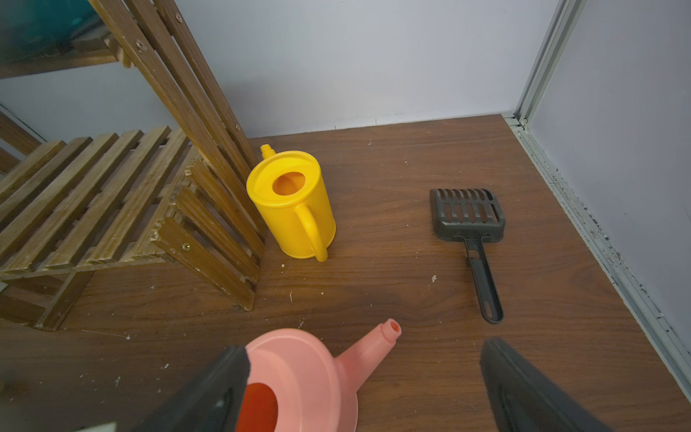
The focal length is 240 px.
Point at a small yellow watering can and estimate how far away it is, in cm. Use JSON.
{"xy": [293, 185], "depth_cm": 32.7}
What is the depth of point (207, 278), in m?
0.260
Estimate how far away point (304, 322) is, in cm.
32.0
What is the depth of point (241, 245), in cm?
35.8
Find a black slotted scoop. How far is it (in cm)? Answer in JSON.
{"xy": [469, 219], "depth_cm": 33.8}
